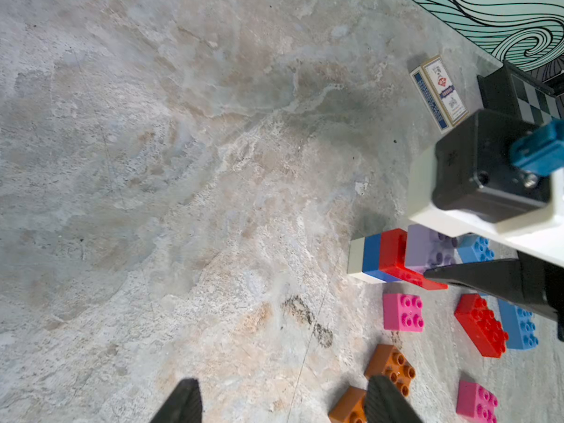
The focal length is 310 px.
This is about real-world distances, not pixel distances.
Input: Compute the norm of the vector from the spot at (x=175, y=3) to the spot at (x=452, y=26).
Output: Roughly 53.6 cm.
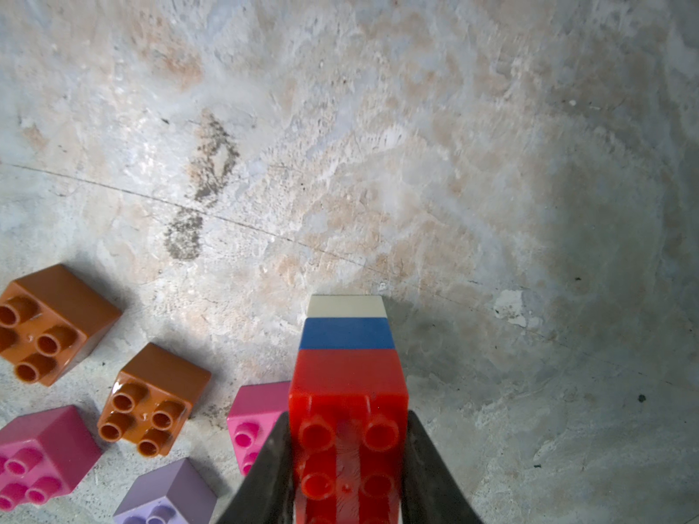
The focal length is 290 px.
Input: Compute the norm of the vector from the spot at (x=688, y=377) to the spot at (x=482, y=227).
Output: Roughly 13.2 cm.
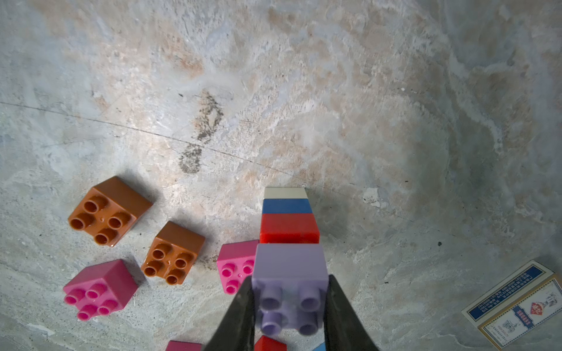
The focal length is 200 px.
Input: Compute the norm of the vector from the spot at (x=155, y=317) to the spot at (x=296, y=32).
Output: Roughly 25.5 cm.
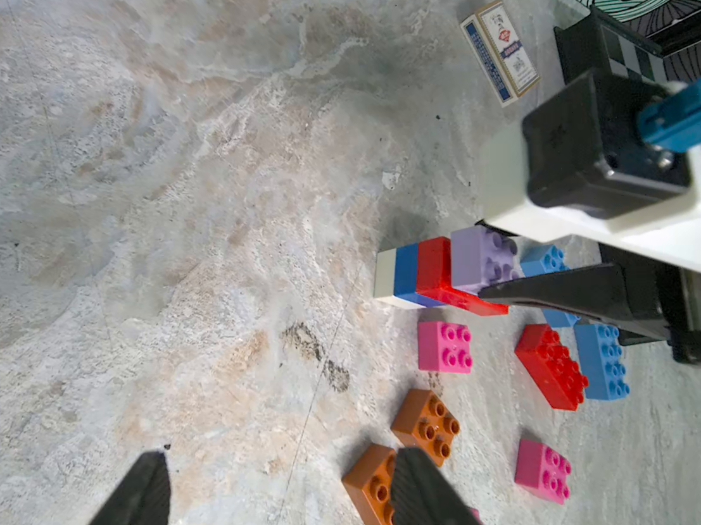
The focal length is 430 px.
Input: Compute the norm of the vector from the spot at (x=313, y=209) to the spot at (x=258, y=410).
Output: Roughly 12.4 cm.
